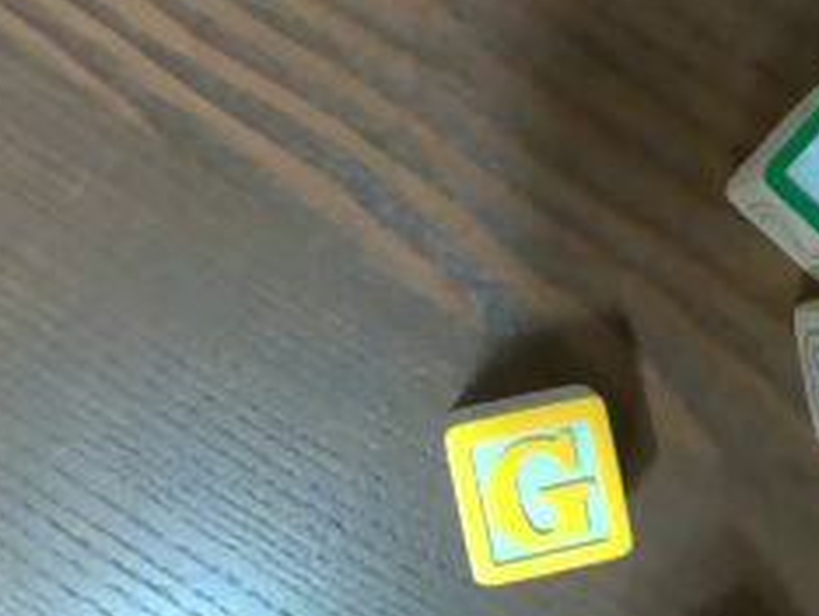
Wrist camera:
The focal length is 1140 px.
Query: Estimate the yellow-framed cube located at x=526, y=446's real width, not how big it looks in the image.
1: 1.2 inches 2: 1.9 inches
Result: 1
